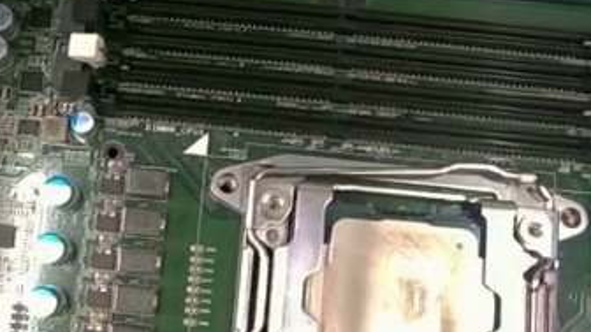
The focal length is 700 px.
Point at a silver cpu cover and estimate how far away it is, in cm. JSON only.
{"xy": [398, 285], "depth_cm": 17.8}
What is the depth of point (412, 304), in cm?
17.7
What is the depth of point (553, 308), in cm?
18.0
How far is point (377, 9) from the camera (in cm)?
19.8
